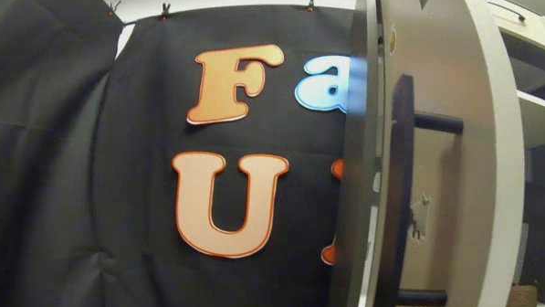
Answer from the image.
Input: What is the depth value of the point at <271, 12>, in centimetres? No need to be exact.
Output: 88 cm
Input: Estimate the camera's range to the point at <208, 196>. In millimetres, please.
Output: 706 mm
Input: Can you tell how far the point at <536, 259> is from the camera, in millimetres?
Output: 479 mm
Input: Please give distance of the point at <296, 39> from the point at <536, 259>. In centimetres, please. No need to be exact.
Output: 97 cm
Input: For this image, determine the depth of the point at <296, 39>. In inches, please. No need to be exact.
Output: 33 in
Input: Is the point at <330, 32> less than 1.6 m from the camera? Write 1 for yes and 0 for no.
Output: 1
